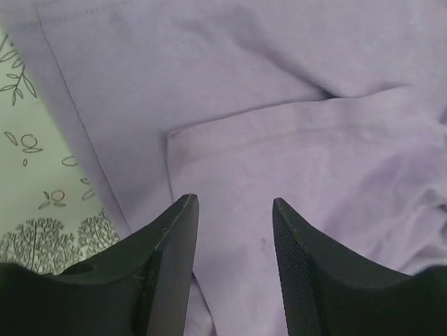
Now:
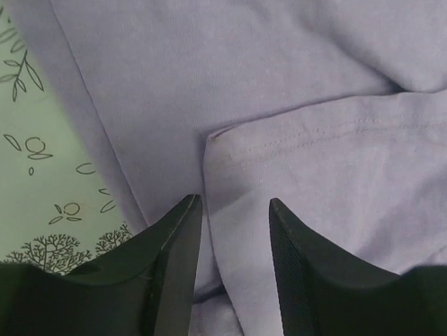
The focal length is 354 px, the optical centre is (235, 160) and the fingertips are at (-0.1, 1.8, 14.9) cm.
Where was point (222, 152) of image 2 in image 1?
[183, 148]
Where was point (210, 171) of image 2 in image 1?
[172, 164]
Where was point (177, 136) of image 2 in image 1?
[144, 134]
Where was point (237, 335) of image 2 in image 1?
[202, 308]
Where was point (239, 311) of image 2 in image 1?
[204, 288]
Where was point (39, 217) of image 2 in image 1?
[30, 202]
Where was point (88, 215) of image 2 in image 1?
[71, 202]
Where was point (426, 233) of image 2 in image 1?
[371, 221]
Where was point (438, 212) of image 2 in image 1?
[379, 202]
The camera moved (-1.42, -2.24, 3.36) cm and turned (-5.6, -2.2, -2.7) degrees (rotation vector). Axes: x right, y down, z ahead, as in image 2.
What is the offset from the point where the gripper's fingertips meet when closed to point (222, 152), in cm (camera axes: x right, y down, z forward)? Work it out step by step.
In image 1: (183, 148)
Lens distortion: small
With the camera's turn undone = (183, 148) rotated by (5.6, 2.2, 2.7) degrees = (198, 111)
Parallax in y = 111 - 152 = -41 px
Pixels from centre = 111 - 160 = -49 px
Depth = (focal length × move down - pixels from centre × move ahead) / parallax = (354 × (-2.24) - (-49) × 3.36) / (-41) = (-792.96 - (-164.64)) / (-41) = -628.32 / (-41) = 15.3 cm
Right of the camera = (x - centre x) × depth / focal length = (222 - 235) × 15.3 / 354 = -0.6 cm
Down from the camera = (y - centre y) × depth / focal length = (152 - 160) × 15.3 / 354 = -0.3 cm
From the fingertips = (right, down, depth) - fingertips = (-0.6, -0.3, 15.3) - (-0.1, 1.8, 14.9) = (-0.5, -2.1, 0.4) cm
Would the fingertips close on that exact spot? no
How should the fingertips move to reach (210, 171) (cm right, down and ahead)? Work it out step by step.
In image 1: (172, 164)
Lens distortion: small
With the camera's turn undone = (172, 164) rotated by (5.6, 2.2, 2.7) degrees = (186, 127)
Parallax in y = 127 - 171 = -44 px
Pixels from centre = 127 - 160 = -33 px
Depth = (focal length × move down - pixels from centre × move ahead) / parallax = (354 × (-2.24) - (-33) × 3.36) / (-44) = (-792.96 - (-110.88)) / (-44) = -682.08 / (-44) = 15.5 cm
Right of the camera = (x - centre x) × depth / focal length = (210 - 235) × 15.5 / 354 = -1.1 cm
Down from the camera = (y - centre y) × depth / focal length = (171 - 160) × 15.5 / 354 = 0.5 cm
From the fingertips = (right, down, depth) - fingertips = (-1.1, 0.5, 15.5) - (-0.1, 1.8, 14.9) = (-1.0, -1.3, 0.6) cm
Would the fingertips close on that exact spot? maybe
